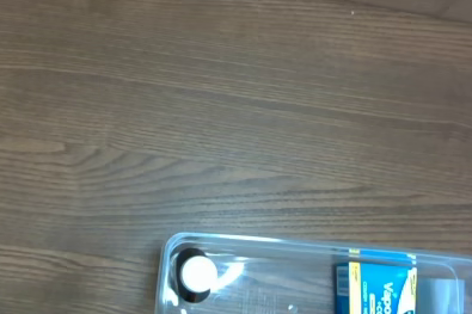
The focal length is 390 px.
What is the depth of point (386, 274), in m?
0.423
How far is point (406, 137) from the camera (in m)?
0.500
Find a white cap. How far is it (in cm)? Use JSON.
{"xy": [198, 268], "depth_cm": 32.1}
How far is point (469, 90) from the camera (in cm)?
52.4
